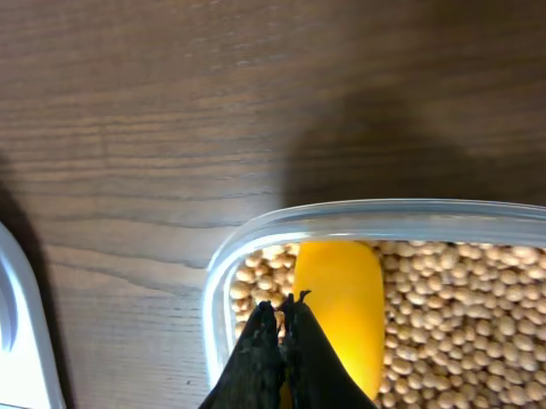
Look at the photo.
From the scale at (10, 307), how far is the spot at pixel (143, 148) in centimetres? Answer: 13.6 cm
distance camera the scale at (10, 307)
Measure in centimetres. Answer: 23.1 cm
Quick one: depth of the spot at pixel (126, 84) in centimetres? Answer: 20.3 cm
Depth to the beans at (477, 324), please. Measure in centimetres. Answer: 16.5 cm
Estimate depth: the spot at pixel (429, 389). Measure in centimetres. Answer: 16.5 cm
